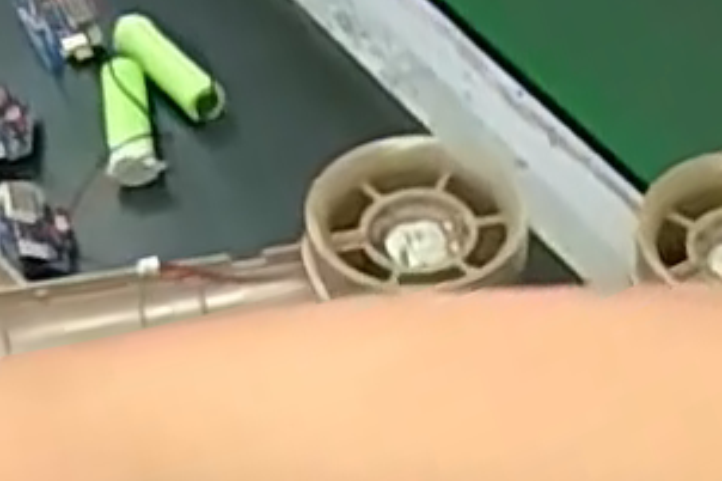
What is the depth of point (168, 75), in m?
0.469
